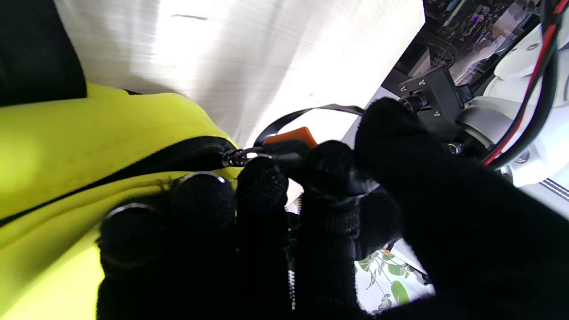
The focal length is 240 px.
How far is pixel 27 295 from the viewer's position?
76 millimetres

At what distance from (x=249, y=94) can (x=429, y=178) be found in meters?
0.17

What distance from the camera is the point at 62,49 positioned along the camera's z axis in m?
0.09

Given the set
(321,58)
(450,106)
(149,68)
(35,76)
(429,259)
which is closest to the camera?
(429,259)

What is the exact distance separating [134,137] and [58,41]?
0.04m

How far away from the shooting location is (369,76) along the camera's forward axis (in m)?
0.53

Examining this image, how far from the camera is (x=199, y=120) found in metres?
0.14

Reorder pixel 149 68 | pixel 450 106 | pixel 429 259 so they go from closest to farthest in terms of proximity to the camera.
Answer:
pixel 429 259
pixel 149 68
pixel 450 106

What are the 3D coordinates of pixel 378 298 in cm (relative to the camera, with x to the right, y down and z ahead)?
(35.2, 46.8, 80.8)

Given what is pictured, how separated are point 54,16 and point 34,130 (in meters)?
0.04

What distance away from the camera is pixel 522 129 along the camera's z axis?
160 mm

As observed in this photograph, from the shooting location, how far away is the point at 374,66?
50.5 cm

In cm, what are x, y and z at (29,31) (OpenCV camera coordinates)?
(-8.0, -4.2, 7.8)

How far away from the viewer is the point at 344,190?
0.09 meters

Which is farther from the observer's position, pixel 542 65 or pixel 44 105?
pixel 542 65

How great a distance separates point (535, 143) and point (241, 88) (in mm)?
215

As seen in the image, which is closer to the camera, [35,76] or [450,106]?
[35,76]

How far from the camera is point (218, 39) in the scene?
0.504 ft

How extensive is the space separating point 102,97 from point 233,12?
3.61 inches

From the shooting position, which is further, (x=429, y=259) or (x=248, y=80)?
(x=248, y=80)

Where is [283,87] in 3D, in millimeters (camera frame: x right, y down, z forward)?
(10, -75, 254)

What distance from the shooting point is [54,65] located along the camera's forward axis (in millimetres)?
88

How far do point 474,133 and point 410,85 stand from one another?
60 mm
